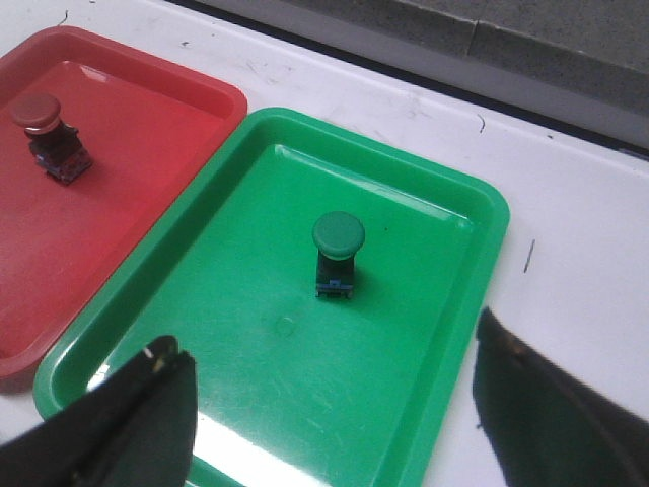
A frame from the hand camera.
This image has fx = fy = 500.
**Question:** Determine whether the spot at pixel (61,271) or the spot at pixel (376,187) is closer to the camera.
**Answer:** The spot at pixel (61,271).

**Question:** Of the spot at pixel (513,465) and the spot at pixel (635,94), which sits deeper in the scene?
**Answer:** The spot at pixel (635,94).

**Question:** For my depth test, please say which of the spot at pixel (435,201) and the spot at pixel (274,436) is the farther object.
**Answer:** The spot at pixel (435,201).

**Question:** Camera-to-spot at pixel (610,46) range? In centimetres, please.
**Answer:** About 46.1 centimetres.

